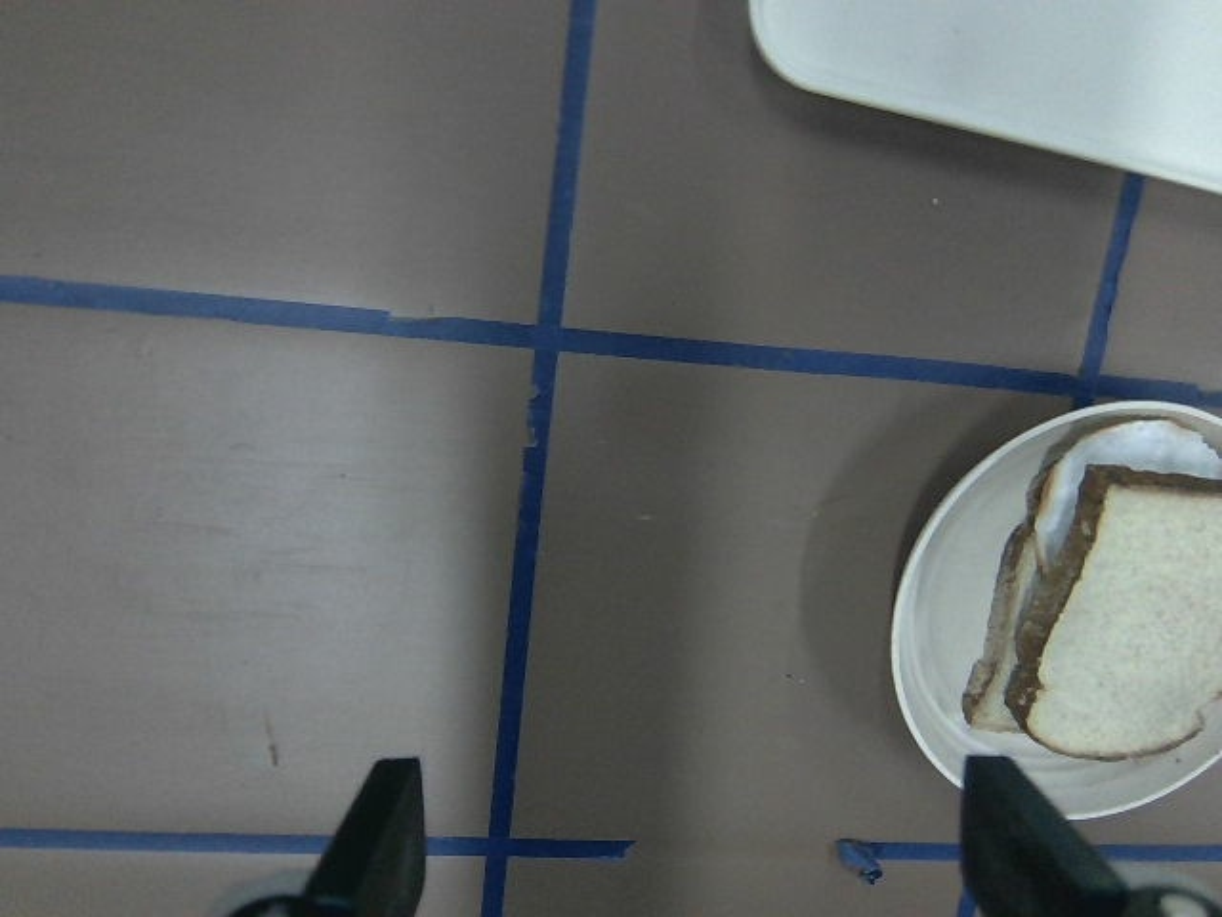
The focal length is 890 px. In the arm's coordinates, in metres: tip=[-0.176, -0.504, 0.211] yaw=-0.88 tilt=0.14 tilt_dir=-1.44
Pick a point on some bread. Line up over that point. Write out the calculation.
Bread: pixel (1117, 673)
Going straight down, the gripper lands at: (585, 499)
Gap right in the image ≈ 0.227 m
Gap up in the image ≈ -0.080 m
Image right, in the arm's axes = (cos(yaw), sin(yaw)) = (cos(-0.88), sin(-0.88)) = (0.637, -0.771)
Image up, in the arm's axes = (-sin(yaw), cos(yaw)) = (0.771, 0.637)
Move = gap right × image right + gap up × image up = 0.227 × (0.637, -0.771) + (-0.080) × (0.771, 0.637) = (0.083, -0.226) m
Goal = tip + move = (-0.176, -0.504) + (0.083, -0.226) = (-0.093, -0.730) m
Distance to move = √(0.083² + (-0.226)²) = 0.241 m
Lined up before moving (within 0.02 m)? 0.241 ≥ 0.02, so no
